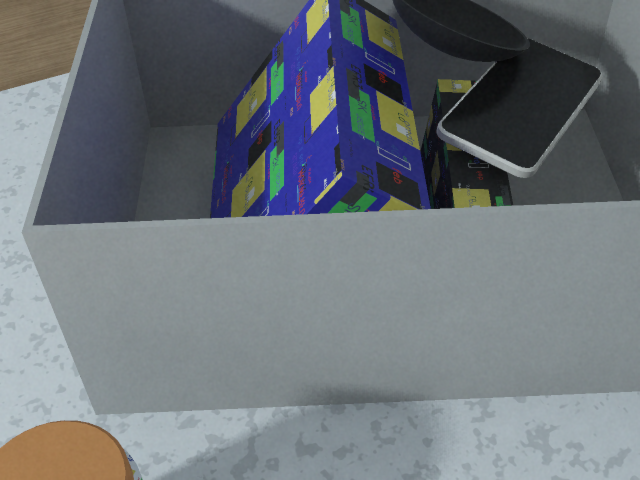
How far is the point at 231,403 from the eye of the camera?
53.5 centimetres

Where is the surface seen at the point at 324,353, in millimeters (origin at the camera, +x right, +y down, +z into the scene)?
(3, 69, 499)

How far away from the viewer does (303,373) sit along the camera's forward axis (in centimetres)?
51.4

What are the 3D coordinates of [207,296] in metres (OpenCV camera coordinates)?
(-0.062, 0.031, 0.458)

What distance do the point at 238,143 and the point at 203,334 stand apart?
18.5 cm

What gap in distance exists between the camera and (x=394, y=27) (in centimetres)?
60.9

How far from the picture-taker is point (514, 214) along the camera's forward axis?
0.420 metres

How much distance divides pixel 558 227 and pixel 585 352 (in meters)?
0.117

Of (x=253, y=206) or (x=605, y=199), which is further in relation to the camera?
(x=605, y=199)

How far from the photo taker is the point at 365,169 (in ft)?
1.516

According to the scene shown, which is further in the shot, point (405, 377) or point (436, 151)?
point (436, 151)

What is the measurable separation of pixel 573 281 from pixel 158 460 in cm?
27.3

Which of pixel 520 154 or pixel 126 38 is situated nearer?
pixel 520 154

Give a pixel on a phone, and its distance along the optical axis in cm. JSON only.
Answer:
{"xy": [520, 108], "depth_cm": 55.5}

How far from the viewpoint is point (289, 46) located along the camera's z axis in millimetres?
602

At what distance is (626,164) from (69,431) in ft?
1.526

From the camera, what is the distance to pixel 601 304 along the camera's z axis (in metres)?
0.475

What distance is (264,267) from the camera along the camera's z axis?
442 mm
